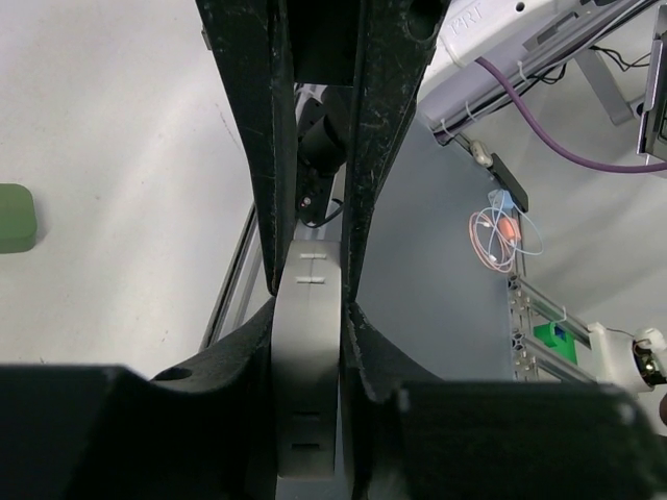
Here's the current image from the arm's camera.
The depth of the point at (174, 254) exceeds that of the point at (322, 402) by 289 millimetres.
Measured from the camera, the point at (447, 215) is 728 millimetres away.
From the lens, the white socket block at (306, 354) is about 103 millimetres away.
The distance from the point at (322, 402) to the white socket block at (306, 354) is 14 millimetres.
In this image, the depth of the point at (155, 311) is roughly 364 millimetres.
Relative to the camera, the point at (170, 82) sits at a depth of 460 millimetres.
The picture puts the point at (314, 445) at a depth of 110 millimetres.
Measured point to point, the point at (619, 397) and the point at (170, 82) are 517 millimetres apart.
